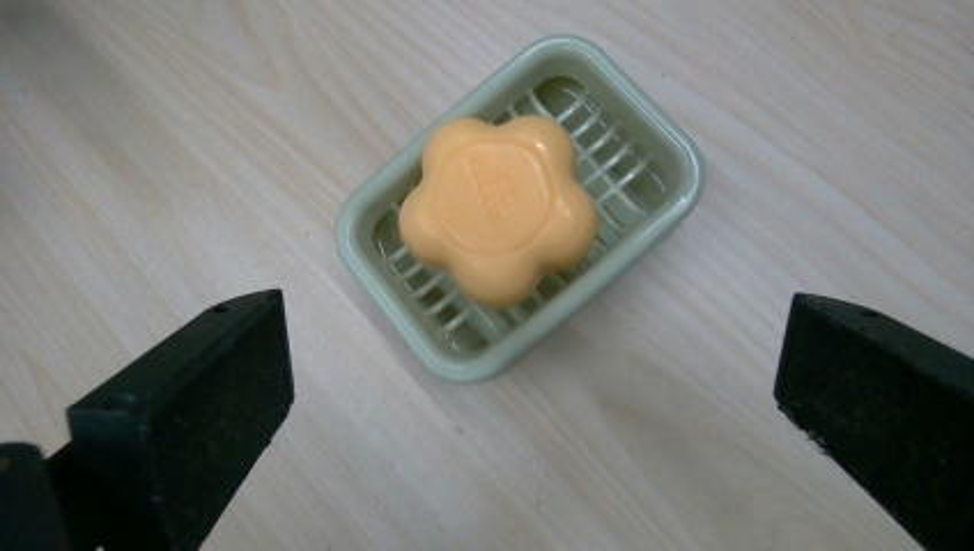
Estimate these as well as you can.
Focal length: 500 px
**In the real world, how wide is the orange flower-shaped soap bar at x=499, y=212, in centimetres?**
Around 6.0 centimetres

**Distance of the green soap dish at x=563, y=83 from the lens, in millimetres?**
Around 198 millimetres

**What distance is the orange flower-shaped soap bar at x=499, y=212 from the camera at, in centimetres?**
Around 16.1 centimetres

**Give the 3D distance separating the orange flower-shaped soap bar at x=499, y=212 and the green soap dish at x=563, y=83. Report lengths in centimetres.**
Around 7.3 centimetres

